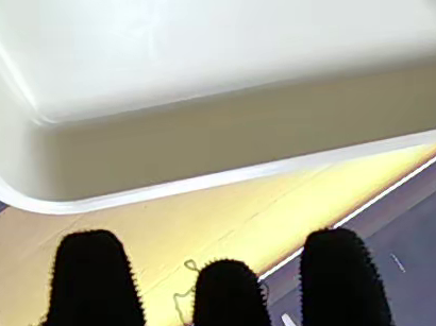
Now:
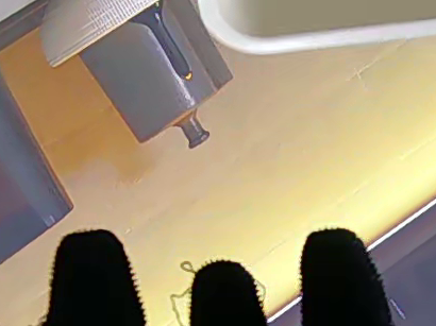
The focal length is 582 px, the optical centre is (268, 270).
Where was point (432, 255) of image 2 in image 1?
[434, 209]
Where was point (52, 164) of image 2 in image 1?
hidden
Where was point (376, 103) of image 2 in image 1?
hidden
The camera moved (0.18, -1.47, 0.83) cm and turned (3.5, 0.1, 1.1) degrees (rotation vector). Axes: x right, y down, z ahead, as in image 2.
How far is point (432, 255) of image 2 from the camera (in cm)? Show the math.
In image 1: (434, 209)
Lens distortion: small
Corrected for the turn = (434, 209) rotated by (-3.5, -0.1, -1.1) degrees = (431, 242)
Parallax in y = 242 - 255 = -13 px
Pixels from centre = 242 - 270 = -28 px
Depth = (focal length * move down - pixels from centre * move ahead) / parallax = (582 * (-1.47) - (-28) * 0.83) / (-13) = (-855.54 - (-23.24)) / (-13) = -832.3 / (-13) = 64.0 cm
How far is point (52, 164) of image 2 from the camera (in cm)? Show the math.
In image 1: hidden, so can't triangulate
Depth by eye: about 49.1 cm
